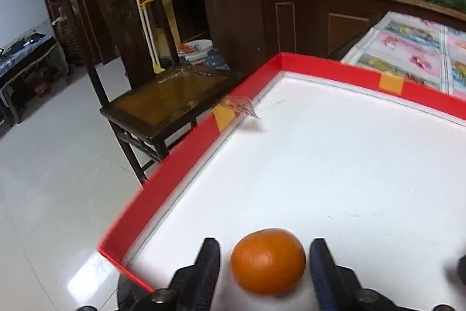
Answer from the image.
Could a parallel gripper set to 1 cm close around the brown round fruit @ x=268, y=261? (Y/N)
N

